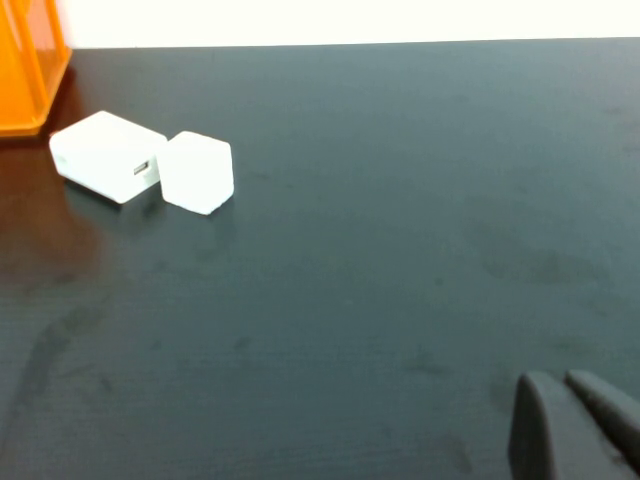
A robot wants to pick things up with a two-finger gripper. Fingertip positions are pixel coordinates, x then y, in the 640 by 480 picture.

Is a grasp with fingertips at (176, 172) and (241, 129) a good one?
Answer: No

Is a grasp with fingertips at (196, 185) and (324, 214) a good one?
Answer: No

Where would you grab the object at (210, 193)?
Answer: [[148, 164], [258, 203]]

